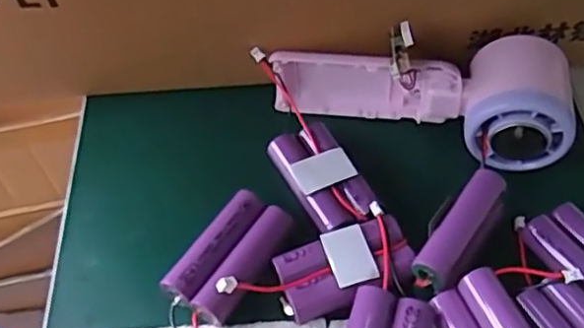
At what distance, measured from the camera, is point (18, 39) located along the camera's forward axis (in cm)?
35.6

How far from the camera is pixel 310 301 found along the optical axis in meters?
0.306

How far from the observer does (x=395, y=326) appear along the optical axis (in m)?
0.279

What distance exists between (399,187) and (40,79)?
21.8cm

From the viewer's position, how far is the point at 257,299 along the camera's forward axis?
311 mm

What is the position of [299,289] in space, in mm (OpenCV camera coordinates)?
(4, 59, 307)

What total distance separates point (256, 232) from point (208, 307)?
0.144ft

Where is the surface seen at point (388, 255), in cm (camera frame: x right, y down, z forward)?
(4.7, 4.5, 31.7)

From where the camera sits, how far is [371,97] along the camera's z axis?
0.385 metres

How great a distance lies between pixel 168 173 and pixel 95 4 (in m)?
0.097

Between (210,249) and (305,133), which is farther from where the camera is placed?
(305,133)

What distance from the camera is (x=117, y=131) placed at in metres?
0.389

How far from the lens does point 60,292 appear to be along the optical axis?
327 millimetres

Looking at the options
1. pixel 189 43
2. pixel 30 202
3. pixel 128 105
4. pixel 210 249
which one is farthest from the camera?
pixel 30 202

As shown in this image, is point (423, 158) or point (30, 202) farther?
point (30, 202)

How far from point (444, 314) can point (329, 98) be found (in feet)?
0.500

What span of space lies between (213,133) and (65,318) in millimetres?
131

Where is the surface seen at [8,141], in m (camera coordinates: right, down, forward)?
(-0.268, -0.021, 0.630)

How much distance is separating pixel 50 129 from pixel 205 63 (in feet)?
0.994

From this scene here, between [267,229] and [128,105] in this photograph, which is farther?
[128,105]

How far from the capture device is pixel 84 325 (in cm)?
31.6

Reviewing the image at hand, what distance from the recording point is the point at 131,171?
0.370m

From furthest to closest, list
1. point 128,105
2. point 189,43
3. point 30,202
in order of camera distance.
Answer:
point 30,202 > point 128,105 > point 189,43
